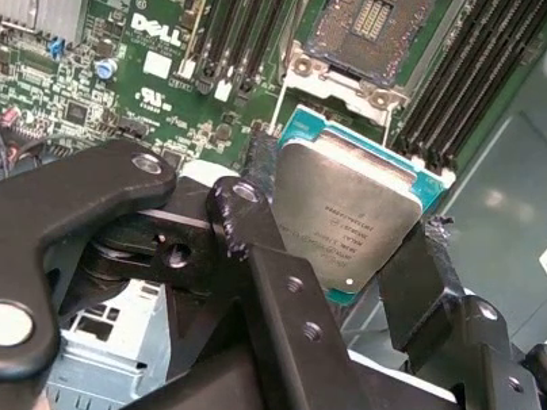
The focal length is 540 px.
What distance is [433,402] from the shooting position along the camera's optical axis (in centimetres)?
8.8

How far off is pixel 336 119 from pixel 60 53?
0.15m

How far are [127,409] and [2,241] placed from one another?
0.03 metres

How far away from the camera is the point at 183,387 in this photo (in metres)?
0.07

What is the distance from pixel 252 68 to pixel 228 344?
0.721 feet

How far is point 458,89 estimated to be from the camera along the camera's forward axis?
28.9 cm

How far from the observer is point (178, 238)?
0.347 feet

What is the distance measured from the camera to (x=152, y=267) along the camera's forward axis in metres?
0.11

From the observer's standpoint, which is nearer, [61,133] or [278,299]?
[278,299]

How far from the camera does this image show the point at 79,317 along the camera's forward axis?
316 millimetres

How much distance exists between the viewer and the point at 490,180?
28.9 centimetres

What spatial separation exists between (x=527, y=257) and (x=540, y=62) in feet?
0.37

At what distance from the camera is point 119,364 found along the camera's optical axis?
12.20 inches

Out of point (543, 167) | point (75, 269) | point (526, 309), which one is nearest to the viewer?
point (75, 269)

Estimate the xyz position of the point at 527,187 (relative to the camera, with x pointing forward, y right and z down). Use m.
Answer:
(0.254, 0.123, -0.009)

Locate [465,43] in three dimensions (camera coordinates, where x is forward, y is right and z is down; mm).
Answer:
(277, 100, -84)

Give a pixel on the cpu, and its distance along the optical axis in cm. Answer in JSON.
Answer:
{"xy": [345, 196], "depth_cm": 14.2}

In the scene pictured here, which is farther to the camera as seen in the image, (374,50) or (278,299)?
(374,50)
